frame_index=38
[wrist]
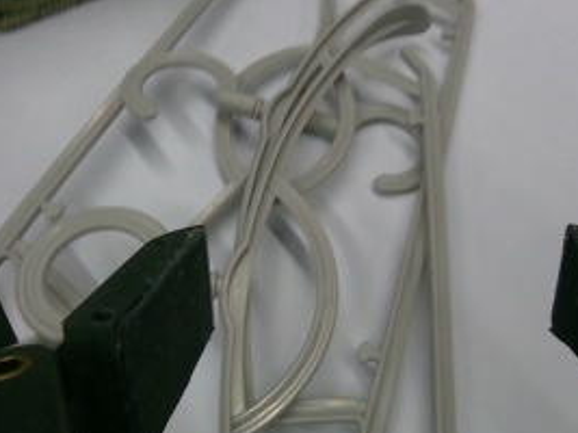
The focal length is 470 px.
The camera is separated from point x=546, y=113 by 287 mm.
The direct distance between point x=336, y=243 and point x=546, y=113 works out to 166 mm.
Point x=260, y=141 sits 264 mm from the camera.
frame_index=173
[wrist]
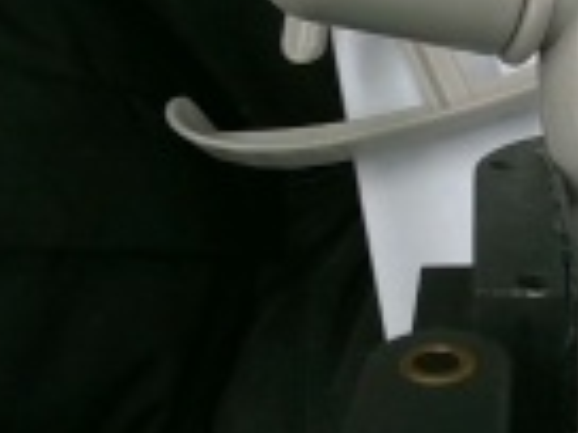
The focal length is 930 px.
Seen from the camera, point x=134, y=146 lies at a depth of 328 mm.
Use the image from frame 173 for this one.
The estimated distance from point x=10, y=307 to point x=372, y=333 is 125 mm.
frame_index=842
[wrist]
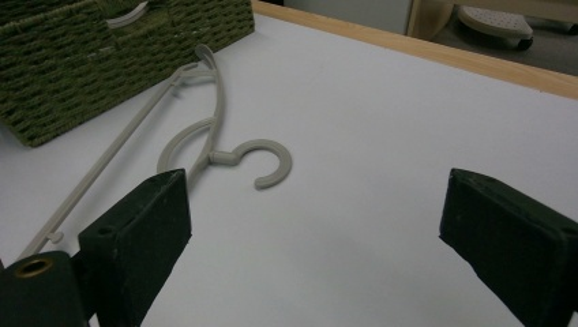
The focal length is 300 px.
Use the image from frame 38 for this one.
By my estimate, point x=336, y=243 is 251 mm from the camera.
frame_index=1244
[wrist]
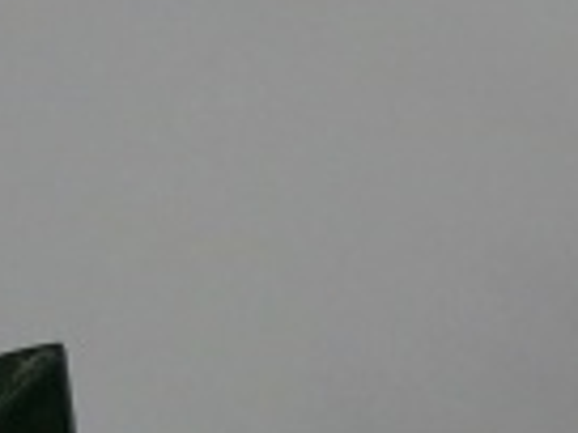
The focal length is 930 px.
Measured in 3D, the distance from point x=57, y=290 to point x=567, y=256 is 149 mm.
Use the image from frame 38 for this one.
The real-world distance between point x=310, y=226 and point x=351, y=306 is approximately 46 mm.
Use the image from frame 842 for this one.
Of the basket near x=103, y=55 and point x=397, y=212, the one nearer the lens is point x=397, y=212.
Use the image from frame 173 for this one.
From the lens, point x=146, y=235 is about 325 mm away.
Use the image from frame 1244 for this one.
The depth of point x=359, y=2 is 370 mm.
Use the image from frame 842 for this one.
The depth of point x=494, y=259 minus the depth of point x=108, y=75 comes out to -292 mm.
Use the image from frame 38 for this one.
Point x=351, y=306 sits 233 mm from the camera.
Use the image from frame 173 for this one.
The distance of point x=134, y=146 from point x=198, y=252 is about 42 mm.
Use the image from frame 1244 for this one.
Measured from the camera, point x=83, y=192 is 311 mm away.
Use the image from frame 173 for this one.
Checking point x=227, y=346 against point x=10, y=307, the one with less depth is point x=10, y=307.
